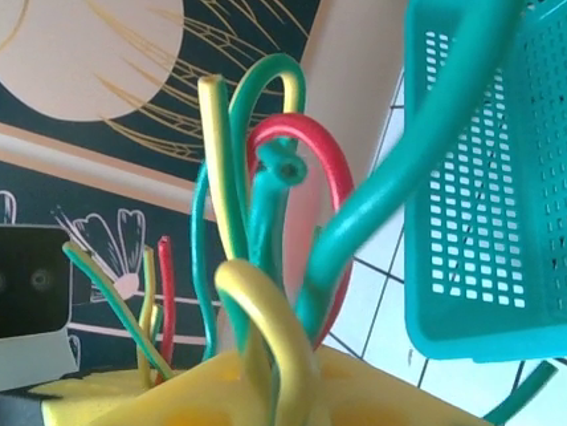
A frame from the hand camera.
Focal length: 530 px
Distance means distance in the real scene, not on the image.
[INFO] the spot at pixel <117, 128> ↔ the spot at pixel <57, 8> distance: 15.6 cm
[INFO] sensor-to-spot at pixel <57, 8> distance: 60.2 cm
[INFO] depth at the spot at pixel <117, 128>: 64.9 cm
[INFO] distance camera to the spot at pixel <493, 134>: 45.9 cm
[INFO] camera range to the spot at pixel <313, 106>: 73.5 cm
